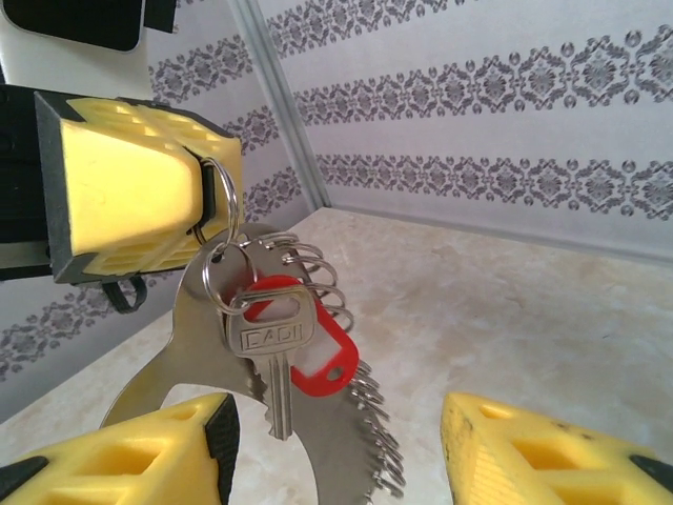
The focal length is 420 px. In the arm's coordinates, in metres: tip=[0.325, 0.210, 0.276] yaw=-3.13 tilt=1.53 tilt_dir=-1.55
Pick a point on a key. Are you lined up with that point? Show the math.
Key: at (271, 347)
Going straight down, the gripper lands: below the image
Offset right in the image ≈ -0.016 m
Offset up in the image ≈ 0.019 m
Image right, in the arm's axes = (cos(yaw), sin(yaw)) = (cos(-3.13), sin(-3.13)) = (-1.000, -0.012)
Image up, in the arm's axes = (-sin(yaw), cos(yaw)) = (0.012, -1.000)
Move = offset right × image right + offset up × image up = -0.016 × (-1.000, -0.012) + 0.019 × (0.012, -1.000) = (0.016, -0.019) m
Goal = tip + move = (0.325, 0.210) + (0.016, -0.019) = (0.341, 0.191) m
Length of the move = √(0.016² + (-0.019)²) = 0.025 m
Lined up (within 0.02 m)? 0.025 ≥ 0.02, so no
